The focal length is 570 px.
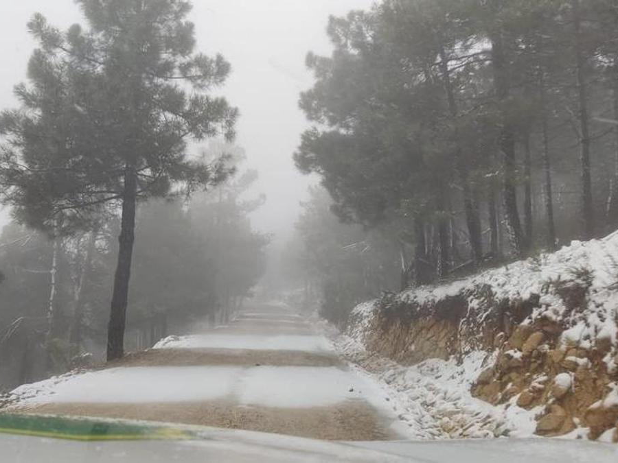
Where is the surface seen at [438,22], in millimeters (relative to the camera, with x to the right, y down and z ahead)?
(3149, -5074, 13768)

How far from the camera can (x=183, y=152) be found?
53.0 ft

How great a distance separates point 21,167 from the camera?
574 inches

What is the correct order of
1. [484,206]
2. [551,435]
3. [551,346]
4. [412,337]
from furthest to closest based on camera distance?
[484,206] > [412,337] > [551,346] > [551,435]

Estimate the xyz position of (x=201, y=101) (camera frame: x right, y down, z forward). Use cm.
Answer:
(-292, -354, 1566)

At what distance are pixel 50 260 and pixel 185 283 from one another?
7.34 m

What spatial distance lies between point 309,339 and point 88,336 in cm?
1481

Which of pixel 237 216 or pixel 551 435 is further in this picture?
pixel 237 216

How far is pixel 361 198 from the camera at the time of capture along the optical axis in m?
16.7

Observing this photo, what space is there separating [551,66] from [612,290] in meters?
10.2

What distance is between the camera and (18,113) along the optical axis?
48.0 ft

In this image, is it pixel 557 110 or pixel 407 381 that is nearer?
pixel 407 381

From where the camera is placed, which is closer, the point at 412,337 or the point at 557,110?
the point at 412,337

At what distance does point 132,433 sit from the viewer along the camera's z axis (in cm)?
285

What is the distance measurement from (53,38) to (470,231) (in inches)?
482

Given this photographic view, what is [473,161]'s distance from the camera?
14111 mm

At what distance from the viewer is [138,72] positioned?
15.4 meters

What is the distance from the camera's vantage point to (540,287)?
789 centimetres

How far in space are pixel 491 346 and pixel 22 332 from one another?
27.2 metres

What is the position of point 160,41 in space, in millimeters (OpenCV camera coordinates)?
(-4093, -5245, 15883)

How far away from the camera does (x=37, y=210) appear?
1474 cm

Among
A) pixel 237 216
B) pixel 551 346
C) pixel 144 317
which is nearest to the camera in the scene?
pixel 551 346

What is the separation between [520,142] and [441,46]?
3388 millimetres
